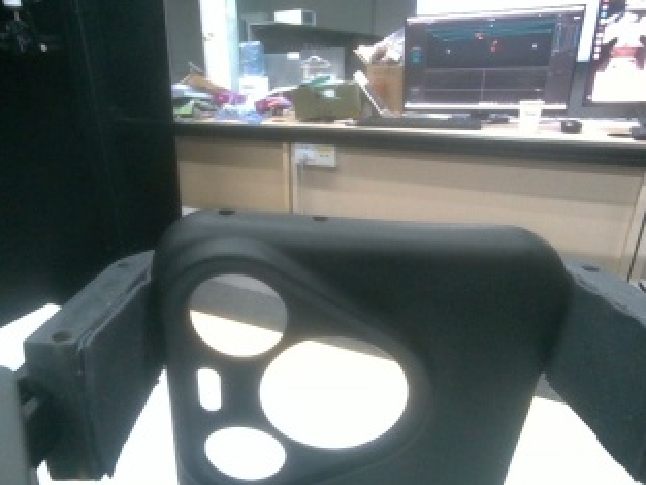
Query: Guess how far the spot at (285, 108) is from the lens. Report lengths in centimeters. No need to be exact.
Result: The spot at (285, 108) has a depth from the camera of 197 centimetres.
Query: What's the distance from my viewpoint to the spot at (417, 467) in centimeters? No need to be exact.
Result: The z-distance from the camera to the spot at (417, 467) is 9 centimetres.
Query: Going by depth from the camera, is the spot at (34, 166) the nearer one relative to the spot at (467, 397)? (Y/N)
Result: N
Query: Is the spot at (112, 232) set back farther from the camera than the black phone case located at (459, 304)? (Y/N)
Result: Y
